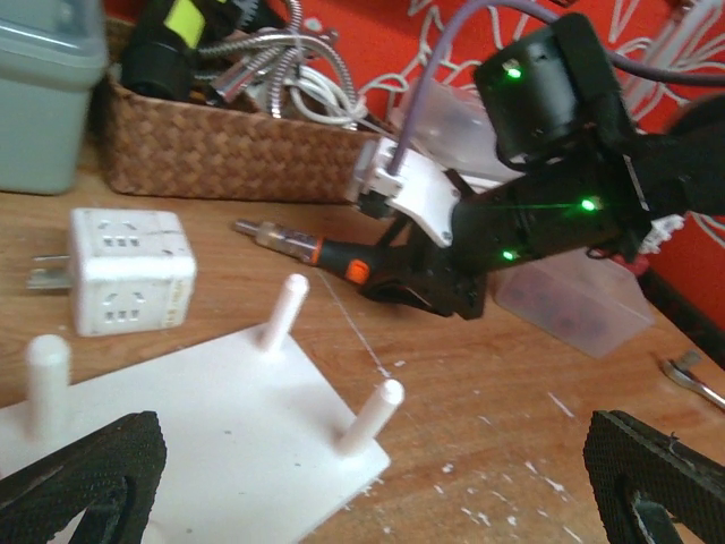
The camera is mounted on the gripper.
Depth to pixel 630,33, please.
719 millimetres
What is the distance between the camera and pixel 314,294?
363 millimetres
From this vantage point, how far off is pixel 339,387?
301 millimetres
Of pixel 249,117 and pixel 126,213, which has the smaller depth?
Pixel 126,213
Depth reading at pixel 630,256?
256 millimetres
